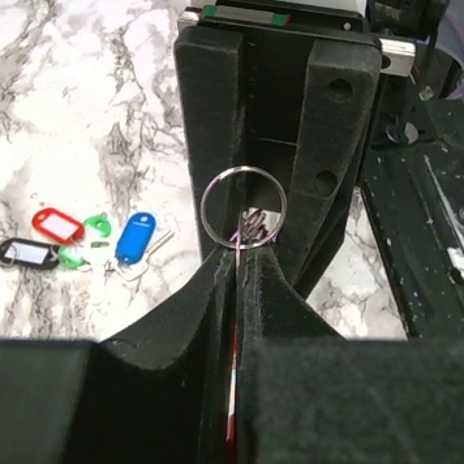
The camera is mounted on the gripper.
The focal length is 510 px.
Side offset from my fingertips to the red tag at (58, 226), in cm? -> My estimate is 15.5 centimetres left.
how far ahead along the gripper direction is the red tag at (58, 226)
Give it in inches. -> That'd be 6.0 inches.
